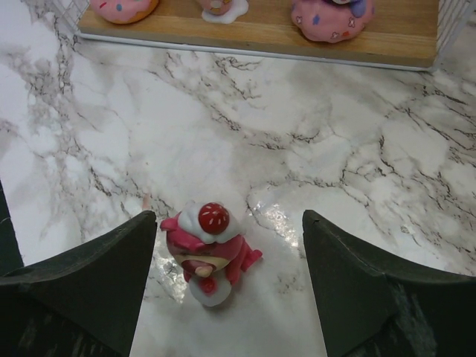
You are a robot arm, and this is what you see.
The real width of the pink toy at pixel column 207, row 243 is roughly 3 cm.
